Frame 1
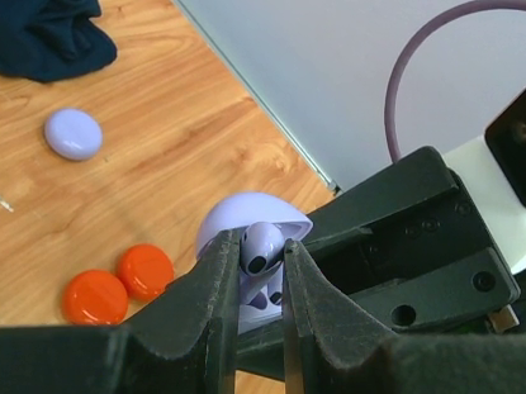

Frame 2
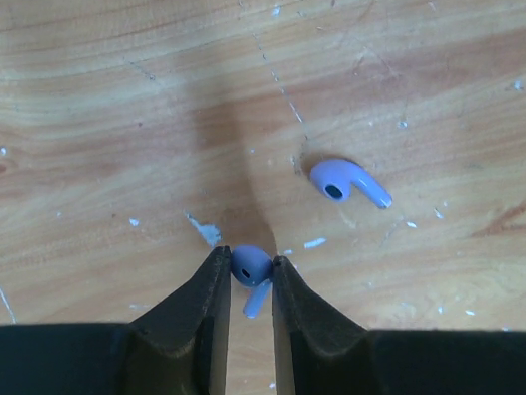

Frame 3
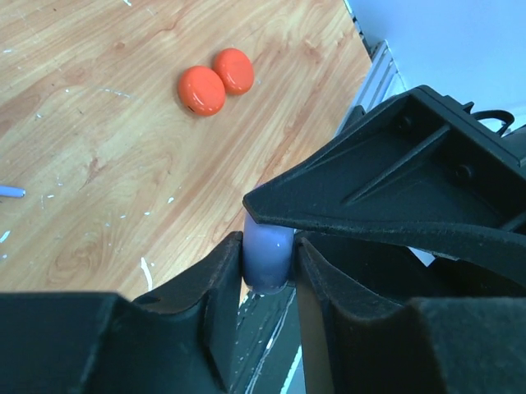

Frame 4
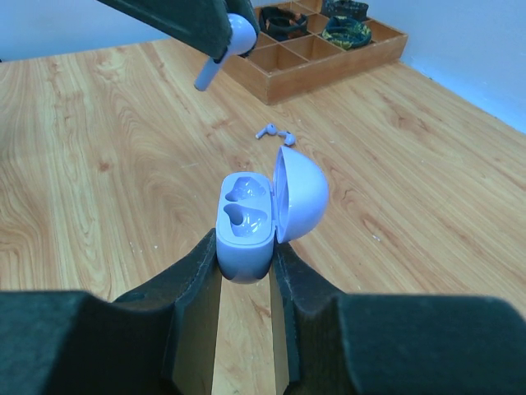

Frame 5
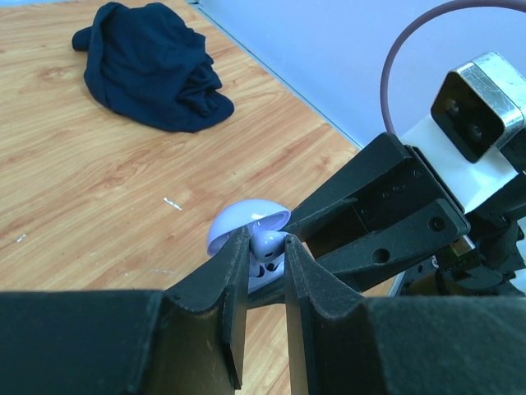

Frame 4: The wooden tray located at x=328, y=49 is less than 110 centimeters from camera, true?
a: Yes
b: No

a

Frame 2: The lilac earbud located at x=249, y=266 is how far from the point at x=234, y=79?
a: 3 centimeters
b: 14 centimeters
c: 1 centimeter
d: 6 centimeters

d

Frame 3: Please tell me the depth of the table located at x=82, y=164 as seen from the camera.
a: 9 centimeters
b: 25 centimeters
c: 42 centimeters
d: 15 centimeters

b

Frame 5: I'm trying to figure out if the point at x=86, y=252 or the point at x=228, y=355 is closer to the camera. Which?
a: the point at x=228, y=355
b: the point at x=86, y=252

a

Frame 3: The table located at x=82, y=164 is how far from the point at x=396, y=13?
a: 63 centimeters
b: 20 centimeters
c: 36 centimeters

a

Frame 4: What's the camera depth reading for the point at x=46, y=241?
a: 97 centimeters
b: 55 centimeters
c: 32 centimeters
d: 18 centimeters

c

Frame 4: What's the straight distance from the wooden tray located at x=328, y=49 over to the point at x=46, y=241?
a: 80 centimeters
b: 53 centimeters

b

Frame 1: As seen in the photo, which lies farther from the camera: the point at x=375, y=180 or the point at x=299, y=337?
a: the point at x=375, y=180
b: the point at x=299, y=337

a

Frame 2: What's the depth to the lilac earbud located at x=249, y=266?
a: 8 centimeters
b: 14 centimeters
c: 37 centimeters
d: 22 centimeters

b

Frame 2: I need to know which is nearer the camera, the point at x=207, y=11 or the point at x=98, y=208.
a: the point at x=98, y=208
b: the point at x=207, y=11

b

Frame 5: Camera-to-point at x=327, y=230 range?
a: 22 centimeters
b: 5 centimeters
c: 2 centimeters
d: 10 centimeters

a

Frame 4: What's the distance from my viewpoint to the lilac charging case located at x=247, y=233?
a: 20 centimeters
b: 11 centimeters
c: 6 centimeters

b

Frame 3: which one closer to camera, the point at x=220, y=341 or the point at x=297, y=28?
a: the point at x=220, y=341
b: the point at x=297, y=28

a

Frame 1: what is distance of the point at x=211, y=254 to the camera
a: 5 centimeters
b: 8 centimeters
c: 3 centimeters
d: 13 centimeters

d

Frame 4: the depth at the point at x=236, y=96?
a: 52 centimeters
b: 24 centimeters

a

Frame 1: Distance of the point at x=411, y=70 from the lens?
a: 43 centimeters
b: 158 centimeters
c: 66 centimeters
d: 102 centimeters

c

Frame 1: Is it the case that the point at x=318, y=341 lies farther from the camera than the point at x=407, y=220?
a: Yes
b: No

b

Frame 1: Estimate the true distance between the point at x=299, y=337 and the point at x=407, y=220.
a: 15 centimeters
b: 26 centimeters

a

